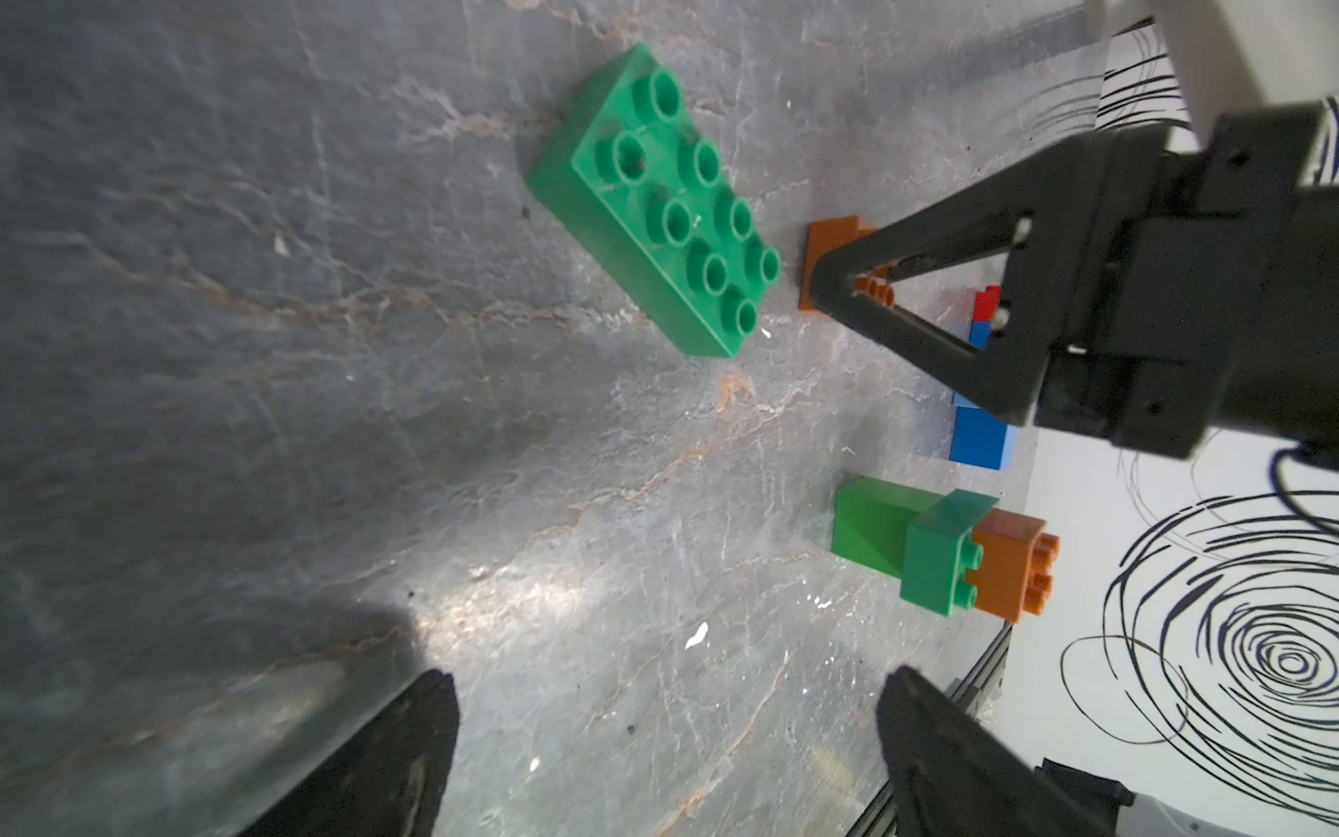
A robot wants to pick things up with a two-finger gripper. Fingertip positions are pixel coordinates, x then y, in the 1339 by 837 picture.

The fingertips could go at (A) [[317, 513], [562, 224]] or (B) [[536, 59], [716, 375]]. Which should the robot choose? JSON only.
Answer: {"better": "B", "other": "finger_hits_object"}

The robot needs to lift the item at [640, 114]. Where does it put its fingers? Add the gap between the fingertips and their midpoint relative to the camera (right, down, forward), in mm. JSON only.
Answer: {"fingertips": [[564, 350], [711, 96]], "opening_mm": 79, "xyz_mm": [-5, -49, 117]}

